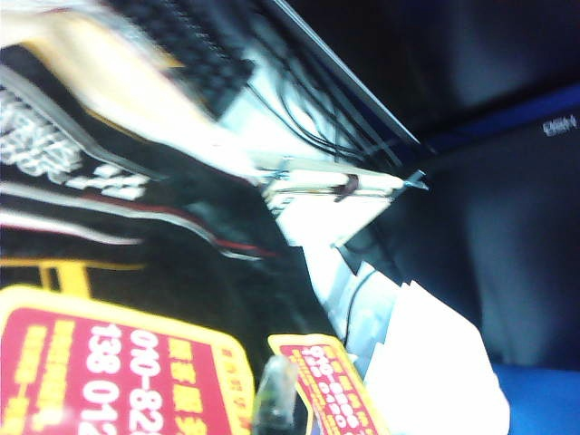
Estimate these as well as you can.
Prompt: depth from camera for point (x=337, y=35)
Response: 0.430 m from the camera.

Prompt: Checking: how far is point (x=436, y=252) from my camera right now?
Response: Somewhere near 0.539 m.

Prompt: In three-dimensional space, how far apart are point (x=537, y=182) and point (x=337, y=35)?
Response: Roughly 0.251 m.

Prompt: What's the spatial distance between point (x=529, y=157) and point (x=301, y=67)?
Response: Somewhere around 0.310 m.

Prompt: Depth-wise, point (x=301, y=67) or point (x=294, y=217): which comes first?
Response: Point (x=294, y=217) is closest.

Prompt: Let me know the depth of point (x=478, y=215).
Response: 0.473 m or so.

